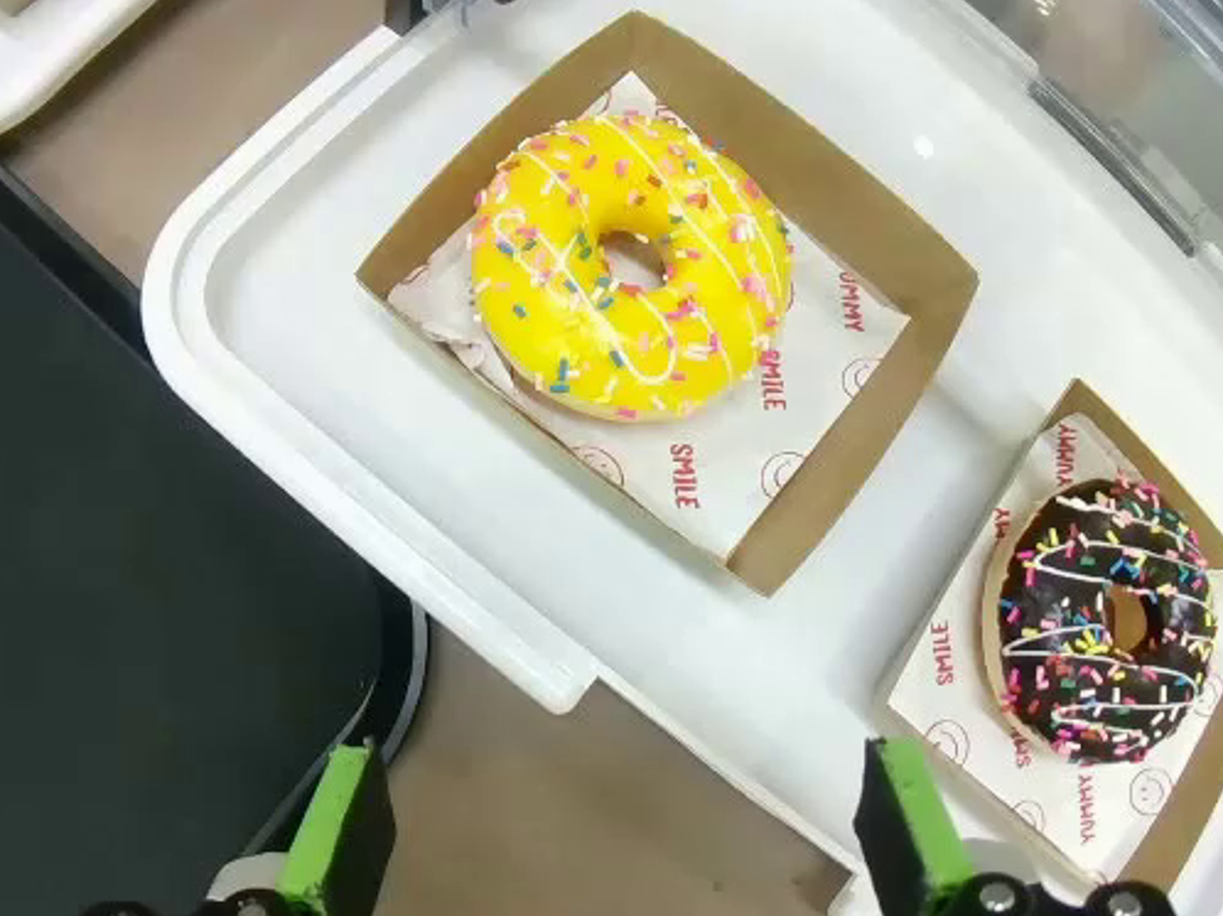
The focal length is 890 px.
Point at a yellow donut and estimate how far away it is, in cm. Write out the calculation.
Location: (620, 352)
Endpoints: (519, 148), (731, 383)
Apparent size = sqrt((731 - 519)**2 + (383 - 148)**2) = 316 px
Real size ~ 9.1 cm
Distance from the camera = focal length * real size / apparent size = 890 * 9.1 / 316 = 25.6 cm
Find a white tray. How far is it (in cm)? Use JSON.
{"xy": [433, 482], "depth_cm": 25.6}
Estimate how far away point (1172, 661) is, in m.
0.240
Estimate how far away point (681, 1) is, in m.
0.296
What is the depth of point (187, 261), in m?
0.240
